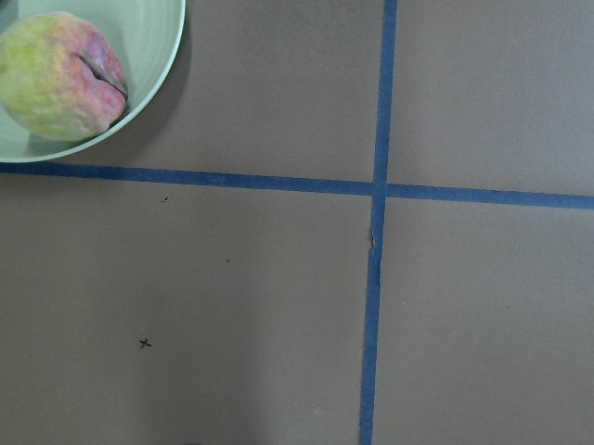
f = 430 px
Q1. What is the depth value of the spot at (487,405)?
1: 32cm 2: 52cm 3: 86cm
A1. 1

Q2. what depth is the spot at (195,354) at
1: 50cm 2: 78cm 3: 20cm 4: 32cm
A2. 4

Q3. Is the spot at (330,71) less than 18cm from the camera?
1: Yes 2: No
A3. 2

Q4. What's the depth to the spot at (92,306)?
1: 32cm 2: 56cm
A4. 1

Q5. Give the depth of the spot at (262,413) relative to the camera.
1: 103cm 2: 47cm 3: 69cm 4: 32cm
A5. 4

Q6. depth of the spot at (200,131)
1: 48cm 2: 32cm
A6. 2

